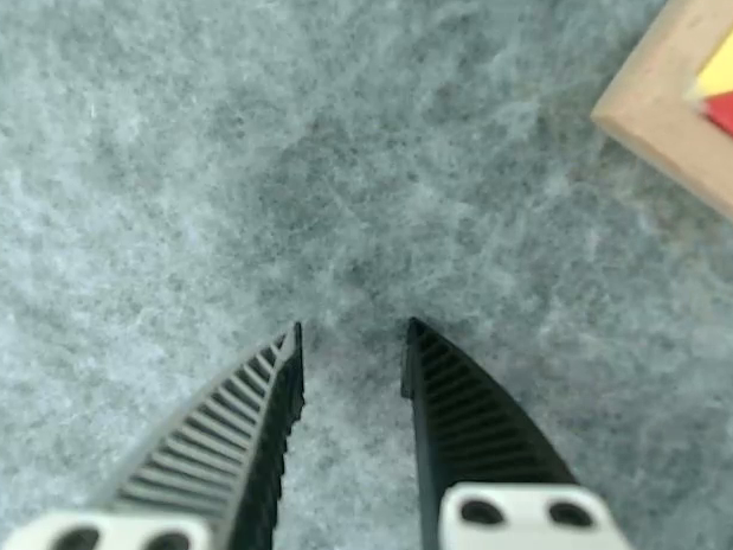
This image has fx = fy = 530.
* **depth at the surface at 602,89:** 0.107 m
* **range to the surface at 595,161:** 0.111 m
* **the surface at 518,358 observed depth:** 0.124 m
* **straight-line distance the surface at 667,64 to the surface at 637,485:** 0.099 m
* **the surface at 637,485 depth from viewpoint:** 0.135 m
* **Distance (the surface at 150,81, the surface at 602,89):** 0.090 m
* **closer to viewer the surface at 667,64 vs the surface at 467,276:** the surface at 667,64
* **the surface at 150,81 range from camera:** 0.106 m
